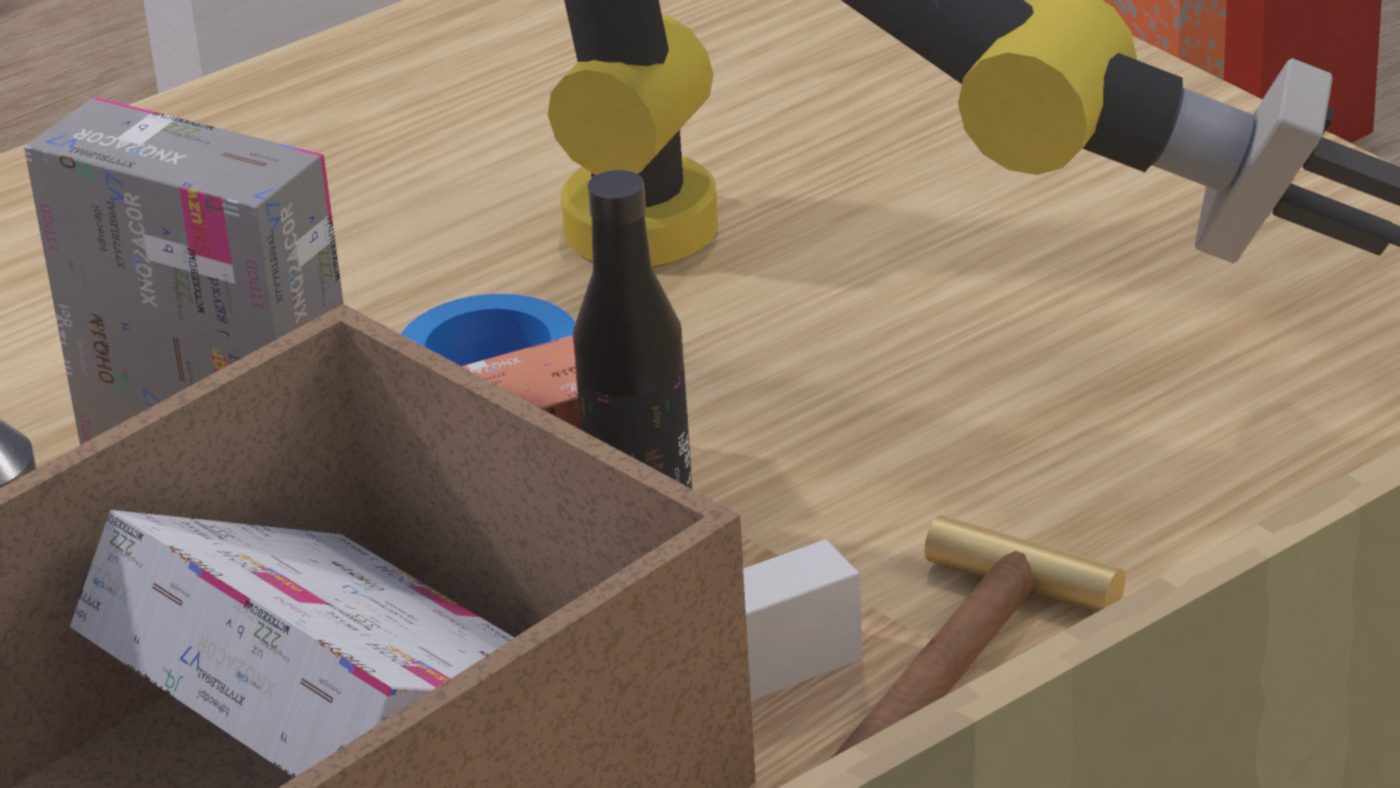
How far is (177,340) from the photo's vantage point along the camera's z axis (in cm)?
192.8

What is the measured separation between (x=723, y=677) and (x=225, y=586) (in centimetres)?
25.1

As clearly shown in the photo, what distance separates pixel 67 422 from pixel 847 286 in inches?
19.38

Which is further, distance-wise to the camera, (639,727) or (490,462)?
(490,462)

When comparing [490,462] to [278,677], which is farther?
[490,462]

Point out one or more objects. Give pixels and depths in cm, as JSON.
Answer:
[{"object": "bottle", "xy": [630, 338], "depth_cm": 183.7}]

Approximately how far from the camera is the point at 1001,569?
1.854 meters

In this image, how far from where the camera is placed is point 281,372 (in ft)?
5.944

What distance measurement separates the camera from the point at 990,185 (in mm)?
2249

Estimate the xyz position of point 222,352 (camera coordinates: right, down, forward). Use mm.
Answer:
(-268, -23, 1914)

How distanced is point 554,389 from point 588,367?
7.9cm

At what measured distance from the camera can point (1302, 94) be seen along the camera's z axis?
1896 mm

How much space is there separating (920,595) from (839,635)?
0.082 m

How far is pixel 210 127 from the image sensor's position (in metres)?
1.915

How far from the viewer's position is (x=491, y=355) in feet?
6.824

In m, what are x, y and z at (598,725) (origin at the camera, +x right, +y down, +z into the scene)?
(-0.049, 0.160, 1.641)

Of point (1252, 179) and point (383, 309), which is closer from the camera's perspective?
point (1252, 179)

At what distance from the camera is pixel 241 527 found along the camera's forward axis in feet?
5.885
